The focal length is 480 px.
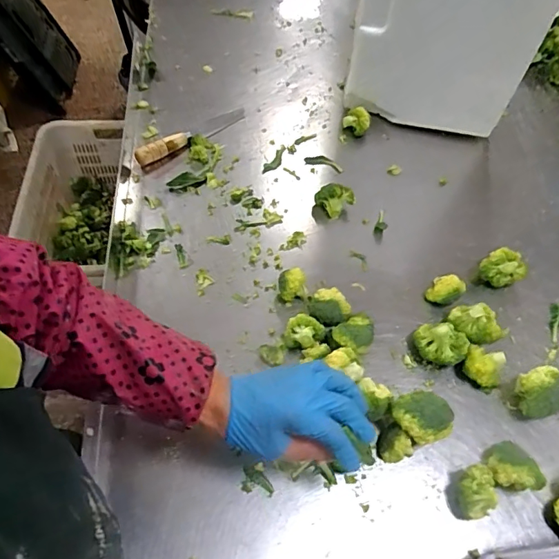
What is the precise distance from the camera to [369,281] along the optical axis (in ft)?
2.179

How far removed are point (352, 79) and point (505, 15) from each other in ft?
0.777

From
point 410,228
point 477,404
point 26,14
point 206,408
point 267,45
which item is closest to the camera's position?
point 206,408

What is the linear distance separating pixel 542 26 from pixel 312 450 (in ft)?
2.085

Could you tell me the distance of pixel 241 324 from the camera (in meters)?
0.603

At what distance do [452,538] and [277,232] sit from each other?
424 millimetres

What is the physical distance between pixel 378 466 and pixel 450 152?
0.538 m

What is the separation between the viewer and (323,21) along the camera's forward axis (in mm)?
960

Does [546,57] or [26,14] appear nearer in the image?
[546,57]

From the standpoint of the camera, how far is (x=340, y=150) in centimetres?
78.9

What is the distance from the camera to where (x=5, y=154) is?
164.5cm

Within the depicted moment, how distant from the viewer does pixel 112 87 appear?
5.779 ft

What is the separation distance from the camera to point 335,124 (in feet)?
2.665

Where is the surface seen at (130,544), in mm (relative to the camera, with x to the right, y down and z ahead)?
(-148, 263, 477)

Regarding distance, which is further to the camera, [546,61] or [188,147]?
[546,61]

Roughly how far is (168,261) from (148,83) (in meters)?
0.369

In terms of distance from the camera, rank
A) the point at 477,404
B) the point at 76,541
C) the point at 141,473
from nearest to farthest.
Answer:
the point at 76,541 < the point at 141,473 < the point at 477,404

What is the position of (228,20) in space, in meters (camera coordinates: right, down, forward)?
(-0.099, -0.500, 0.927)

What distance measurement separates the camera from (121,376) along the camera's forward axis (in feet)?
1.336

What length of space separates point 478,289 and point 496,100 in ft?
0.982

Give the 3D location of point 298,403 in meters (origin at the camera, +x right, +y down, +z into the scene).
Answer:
(0.016, 0.106, 0.412)

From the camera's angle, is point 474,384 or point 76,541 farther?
point 474,384

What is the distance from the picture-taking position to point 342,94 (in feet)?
2.762
